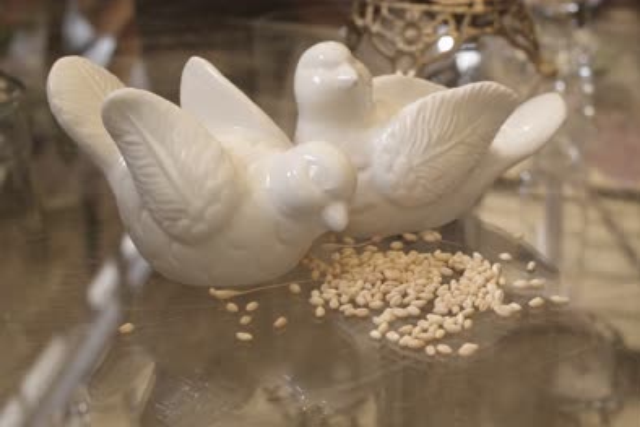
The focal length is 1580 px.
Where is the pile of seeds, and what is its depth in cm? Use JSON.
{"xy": [402, 293], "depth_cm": 36.6}
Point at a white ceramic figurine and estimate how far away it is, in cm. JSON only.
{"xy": [203, 174], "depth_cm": 34.0}
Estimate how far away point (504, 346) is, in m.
0.350
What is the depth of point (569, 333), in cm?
35.7
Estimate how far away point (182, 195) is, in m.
0.340
